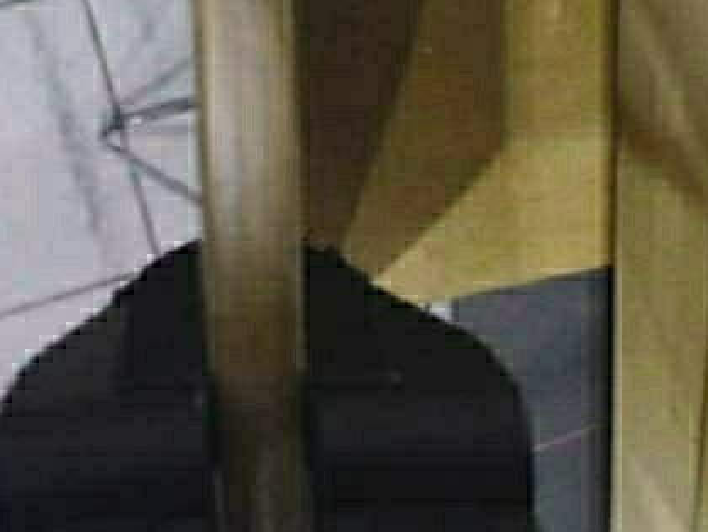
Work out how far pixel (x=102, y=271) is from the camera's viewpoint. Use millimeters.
Its depth is about 920 millimeters.
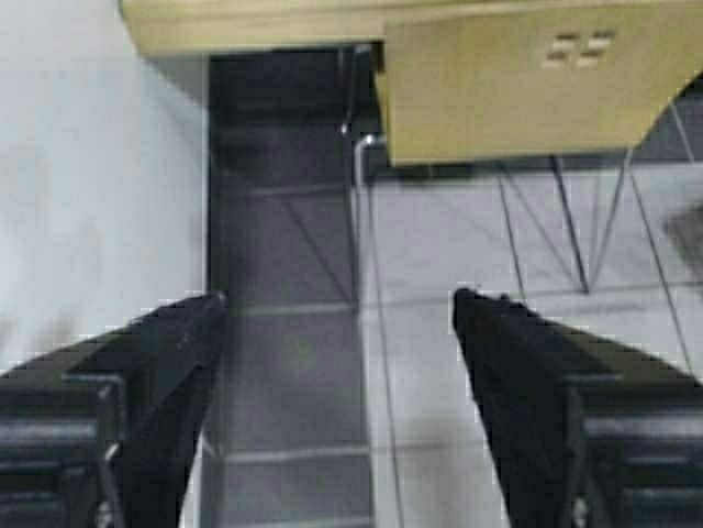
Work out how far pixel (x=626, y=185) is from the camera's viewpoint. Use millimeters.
Its depth is about 1471 millimeters.
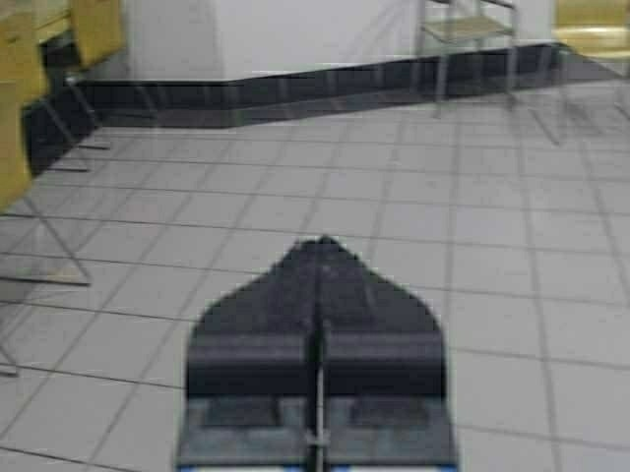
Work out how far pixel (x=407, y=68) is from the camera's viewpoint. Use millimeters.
Its depth is about 3364 millimeters.
